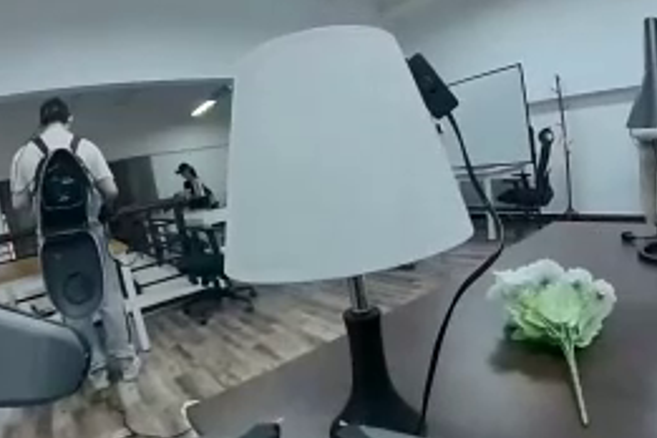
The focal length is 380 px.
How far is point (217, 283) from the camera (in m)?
3.202
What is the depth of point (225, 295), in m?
3.247
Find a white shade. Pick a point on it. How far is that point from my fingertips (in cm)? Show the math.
Where the fingertips would meet: pixel (295, 426), depth ≈ 10.7 cm
White shade: pixel (338, 185), depth ≈ 24.5 cm
Ahead = object depth − fingertip depth = 24.5 − 10.7 = 13.8 cm
Right of the fingertips ≈ 1.9 cm
Down from the fingertips ≈ -9.3 cm
Total distance = √(ahead² + right² + down²) = √(13.8² + 1.9² + (-9.3)²) = 16.7 cm
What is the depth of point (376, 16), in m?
4.794
